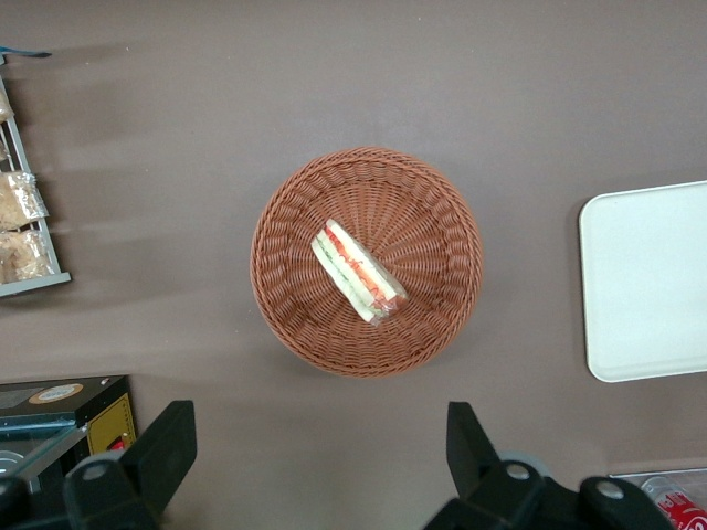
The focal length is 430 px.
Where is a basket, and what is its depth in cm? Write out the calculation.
Position in the image: (432, 231)
Opposite edges: (285, 181), (448, 343)
Size in the image = sqrt((448 - 285)^2 + (343 - 181)^2) = 230 px
Real size ≈ 29.0 cm
Depth = focal length * real size / size in the image = 430 * 29.0 / 230 = 54.2 cm
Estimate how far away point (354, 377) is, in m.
0.56
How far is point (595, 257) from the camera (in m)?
0.58
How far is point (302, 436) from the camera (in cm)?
63.4
